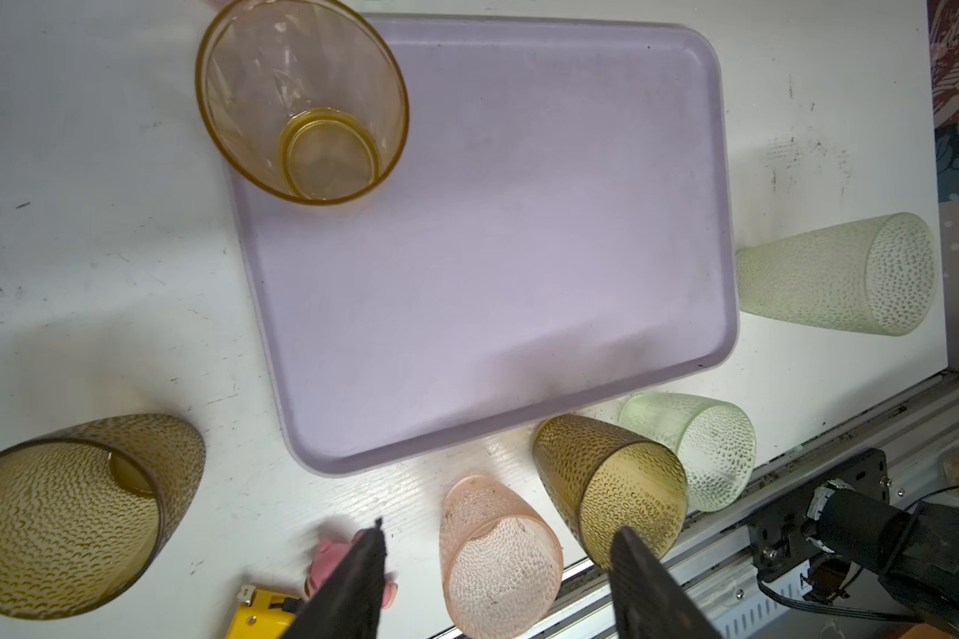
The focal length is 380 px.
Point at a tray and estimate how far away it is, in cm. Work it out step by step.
Position in the image: (514, 234)
Edges: (246, 271), (725, 160)
Apparent span = √((725 − 246)² + (271 − 160)²) = 492 px
Real span ≈ 38.7 cm
Depth = focal length × real span ÷ apparent span = 380 × 38.7 ÷ 492 = 29.9 cm
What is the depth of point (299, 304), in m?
0.247
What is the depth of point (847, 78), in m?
0.387
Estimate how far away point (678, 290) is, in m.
0.337
